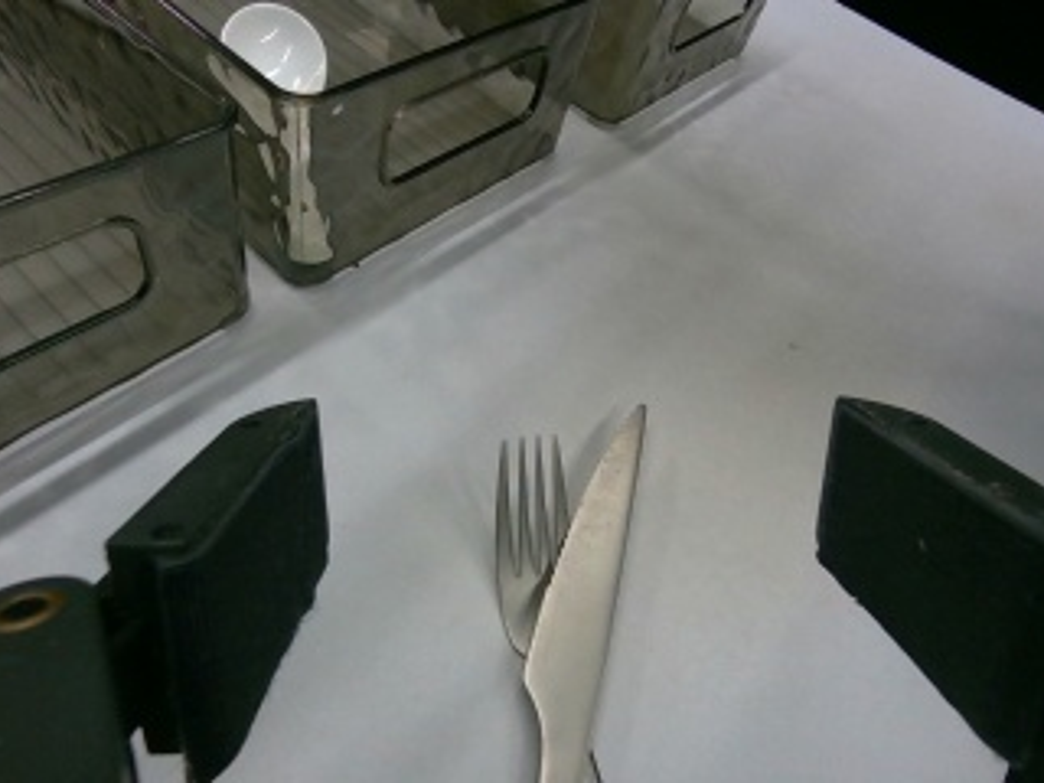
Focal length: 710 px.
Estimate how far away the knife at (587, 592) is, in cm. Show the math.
Actual span ≈ 1.9 cm
Edges: (550, 585), (614, 597)
Apparent span = √((614 − 550)² + (597 − 585)²) = 65 px
Depth = focal length × actual span / apparent span = 710 × 1.9 / 65 = 20.8 cm
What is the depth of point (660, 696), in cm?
19.4
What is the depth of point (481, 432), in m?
0.232
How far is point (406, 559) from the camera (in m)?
0.202
